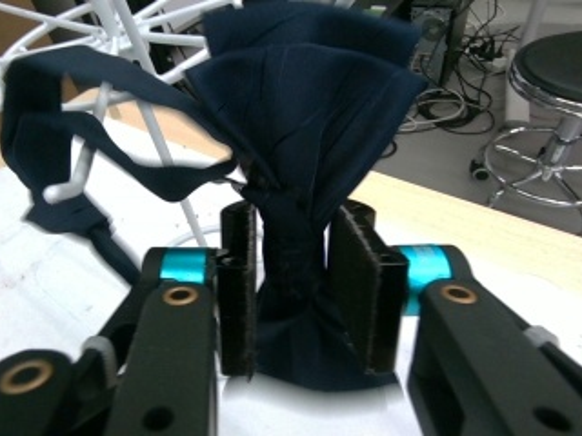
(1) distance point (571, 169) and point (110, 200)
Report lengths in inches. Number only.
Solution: 47.2
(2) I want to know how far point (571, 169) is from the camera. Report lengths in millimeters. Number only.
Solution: 1132
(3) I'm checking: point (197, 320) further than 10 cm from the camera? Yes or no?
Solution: no
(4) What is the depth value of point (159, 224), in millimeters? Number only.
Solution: 359
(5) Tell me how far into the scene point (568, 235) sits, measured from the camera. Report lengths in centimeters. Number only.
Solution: 34.1
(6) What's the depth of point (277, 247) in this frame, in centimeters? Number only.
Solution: 9.7
